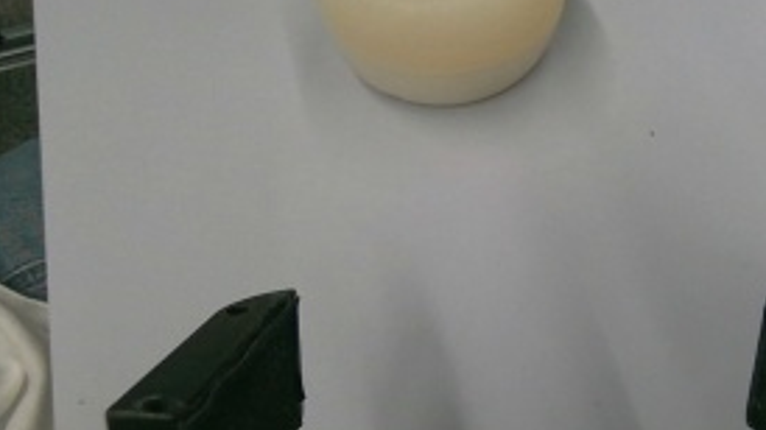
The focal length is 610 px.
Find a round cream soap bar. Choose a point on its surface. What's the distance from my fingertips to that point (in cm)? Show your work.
Where the fingertips would meet: pixel (513, 314), depth ≈ 11.2 cm
Round cream soap bar: pixel (440, 9), depth ≈ 13.7 cm
Forward = object depth − fingertip depth = 13.7 − 11.2 = 2.5 cm
Right of the fingertips ≈ -1.5 cm
Down from the fingertips ≈ -6.7 cm
Total distance = √(forward² + right² + down²) = √(2.5² + (-1.5)² + (-6.7)²) = 7.3 cm
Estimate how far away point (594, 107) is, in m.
0.165
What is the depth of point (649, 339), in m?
0.140
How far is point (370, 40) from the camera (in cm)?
14.5
